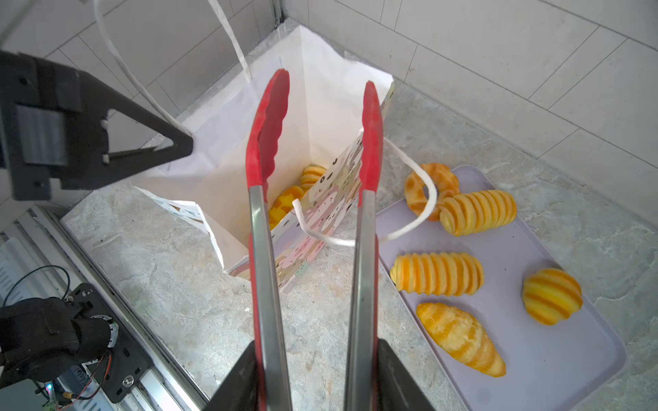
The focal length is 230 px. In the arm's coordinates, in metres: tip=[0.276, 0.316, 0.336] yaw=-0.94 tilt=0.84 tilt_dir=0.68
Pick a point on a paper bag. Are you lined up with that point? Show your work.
Paper bag: pixel (327, 107)
Going straight down, the gripper lands at: (323, 327)
Gap right in the image ≈ 0.010 m
Gap up in the image ≈ 0.236 m
Image right, in the arm's axes = (cos(yaw), sin(yaw)) = (cos(-0.94), sin(-0.94)) = (0.590, -0.808)
Image up, in the arm's axes = (-sin(yaw), cos(yaw)) = (0.808, 0.590)
Move = gap right × image right + gap up × image up = 0.010 × (0.590, -0.808) + 0.236 × (0.808, 0.590) = (0.197, 0.131) m
Goal = tip + move = (0.276, 0.316) + (0.197, 0.131) = (0.473, 0.447) m
Distance to move = √(0.197² + 0.131²) = 0.237 m
Lined up (within 0.02 m)? 0.237 ≥ 0.02, so no
